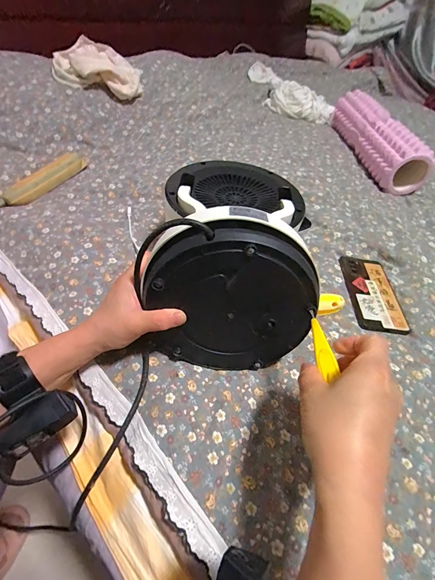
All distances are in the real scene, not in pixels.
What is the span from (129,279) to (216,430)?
194 millimetres

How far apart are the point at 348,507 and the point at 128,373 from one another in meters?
0.268

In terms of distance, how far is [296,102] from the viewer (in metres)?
1.038

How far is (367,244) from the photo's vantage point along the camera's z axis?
584 millimetres

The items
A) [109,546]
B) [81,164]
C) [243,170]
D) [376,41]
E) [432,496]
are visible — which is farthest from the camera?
[376,41]

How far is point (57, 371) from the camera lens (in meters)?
0.336

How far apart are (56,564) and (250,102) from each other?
4.490 ft

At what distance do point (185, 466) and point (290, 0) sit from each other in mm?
2162

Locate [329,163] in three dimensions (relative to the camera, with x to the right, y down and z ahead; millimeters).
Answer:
(307, -348, 842)

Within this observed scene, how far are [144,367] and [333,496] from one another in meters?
0.250

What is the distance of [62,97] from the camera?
729 mm

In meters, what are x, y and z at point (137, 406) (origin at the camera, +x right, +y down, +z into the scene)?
(-0.095, 0.139, 0.364)

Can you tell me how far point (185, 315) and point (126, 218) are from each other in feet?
1.015

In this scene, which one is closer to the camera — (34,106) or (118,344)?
(118,344)

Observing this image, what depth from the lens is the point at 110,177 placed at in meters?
0.656

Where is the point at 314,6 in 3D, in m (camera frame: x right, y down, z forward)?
(0.525, -1.533, 1.654)

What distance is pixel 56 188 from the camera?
61.4cm

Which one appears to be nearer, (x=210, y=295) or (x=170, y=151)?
(x=210, y=295)

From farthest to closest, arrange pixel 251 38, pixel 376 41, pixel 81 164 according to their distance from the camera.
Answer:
pixel 376 41 → pixel 251 38 → pixel 81 164

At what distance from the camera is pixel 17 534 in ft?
2.125

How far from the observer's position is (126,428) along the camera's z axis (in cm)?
35.6

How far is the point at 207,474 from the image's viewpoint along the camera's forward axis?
31.2 cm

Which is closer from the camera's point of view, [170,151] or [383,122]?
[170,151]
